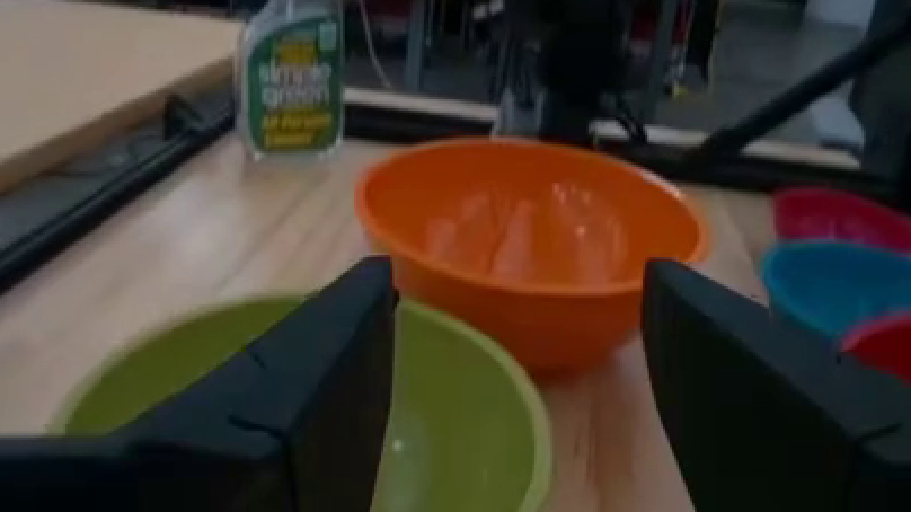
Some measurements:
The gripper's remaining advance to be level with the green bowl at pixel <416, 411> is 19.2 cm.
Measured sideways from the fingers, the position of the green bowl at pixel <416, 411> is 3.5 cm to the left.
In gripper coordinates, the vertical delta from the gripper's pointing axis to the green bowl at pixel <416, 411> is 17.3 cm down.
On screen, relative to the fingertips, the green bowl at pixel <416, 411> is lower.
